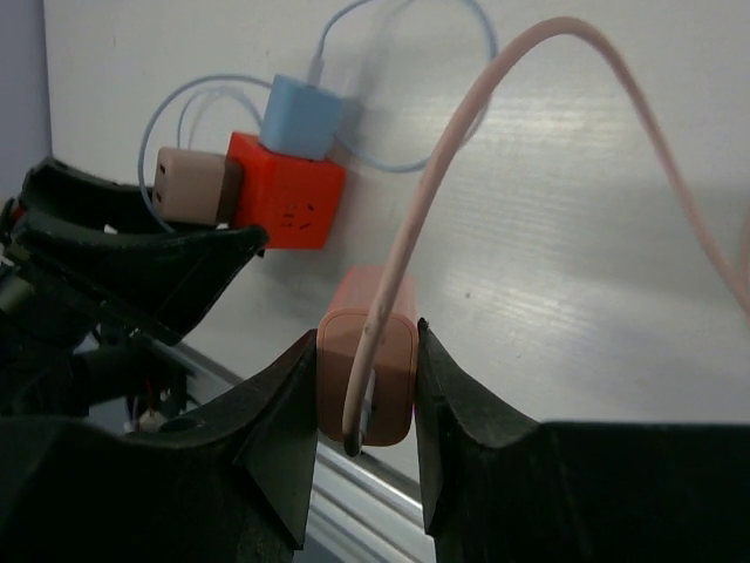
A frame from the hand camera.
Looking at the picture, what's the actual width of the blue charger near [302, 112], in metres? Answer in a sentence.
The real width of the blue charger near [302, 112] is roughly 0.044 meters.
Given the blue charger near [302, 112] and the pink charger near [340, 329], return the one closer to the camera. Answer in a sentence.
Looking at the blue charger near [302, 112] and the pink charger near [340, 329], what sits nearer the lens is the pink charger.
